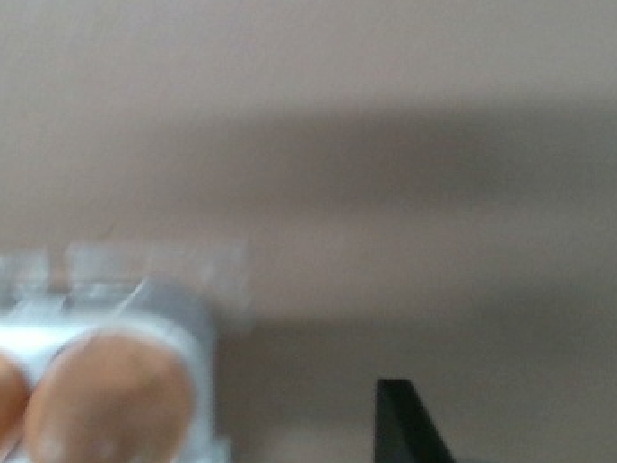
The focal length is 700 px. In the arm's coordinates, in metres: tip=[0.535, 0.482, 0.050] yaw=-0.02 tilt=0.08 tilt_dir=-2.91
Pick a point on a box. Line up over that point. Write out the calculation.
Box: pixel (192, 331)
Where the gripper would land: (197, 355)
Error right in the image ≈ -0.002 m
Error up in the image ≈ 0.002 m
Image right, in the arm's axes = (cos(yaw), sin(yaw)) = (cos(-0.02), sin(-0.02)) = (1.000, -0.020)
Image up, in the arm's axes = (-sin(yaw), cos(yaw)) = (0.020, 1.000)
Move = error right × image right + error up × image up = -0.002 × (1.000, -0.020) + 0.002 × (0.020, 1.000) = (-0.002, 0.002) m
Target = tip + move = (0.535, 0.482) + (-0.002, 0.002) = (0.533, 0.484) m
Distance to move = √((-0.002)² + 0.002²) = 0.003 m
Lined up before the move (within 0.02 m)? 0.003 < 0.02, so yes
